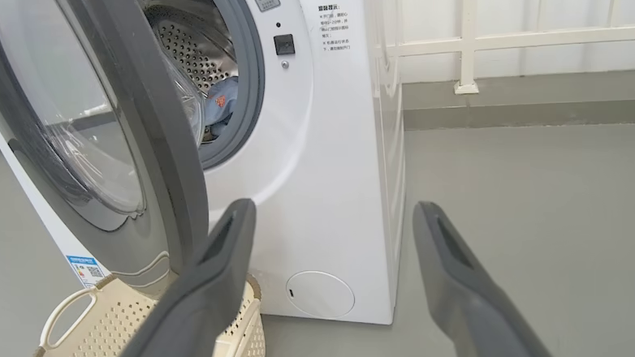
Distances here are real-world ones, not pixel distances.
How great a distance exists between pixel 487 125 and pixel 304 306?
2.441ft

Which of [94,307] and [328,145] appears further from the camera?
[94,307]

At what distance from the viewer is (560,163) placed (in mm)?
907

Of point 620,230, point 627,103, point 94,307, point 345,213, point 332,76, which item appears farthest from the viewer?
point 627,103

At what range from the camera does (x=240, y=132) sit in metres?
0.487

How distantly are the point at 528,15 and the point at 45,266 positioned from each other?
1280 mm

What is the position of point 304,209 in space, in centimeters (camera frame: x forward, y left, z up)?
(50.5, 1.7, -3.8)

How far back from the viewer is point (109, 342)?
0.612 metres

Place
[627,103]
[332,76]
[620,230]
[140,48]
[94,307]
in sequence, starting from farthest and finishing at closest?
1. [627,103]
2. [620,230]
3. [94,307]
4. [332,76]
5. [140,48]

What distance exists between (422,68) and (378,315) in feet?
2.425

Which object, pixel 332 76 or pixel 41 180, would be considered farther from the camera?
pixel 41 180

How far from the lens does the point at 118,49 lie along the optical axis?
21.5 centimetres

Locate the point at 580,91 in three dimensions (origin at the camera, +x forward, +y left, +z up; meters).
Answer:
(1.015, -0.687, 0.228)

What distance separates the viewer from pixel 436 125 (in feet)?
3.544

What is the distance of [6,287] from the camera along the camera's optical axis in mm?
820

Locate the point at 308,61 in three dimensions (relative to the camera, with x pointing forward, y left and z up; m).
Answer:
(0.413, 0.009, 0.124)

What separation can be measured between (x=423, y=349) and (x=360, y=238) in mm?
199

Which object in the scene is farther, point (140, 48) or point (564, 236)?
point (564, 236)

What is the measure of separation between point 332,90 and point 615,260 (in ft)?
1.878

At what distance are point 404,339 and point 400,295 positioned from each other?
77 millimetres

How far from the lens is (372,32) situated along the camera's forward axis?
39.5cm

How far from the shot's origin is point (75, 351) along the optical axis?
0.563 meters

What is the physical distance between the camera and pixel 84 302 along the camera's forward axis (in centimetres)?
78.9
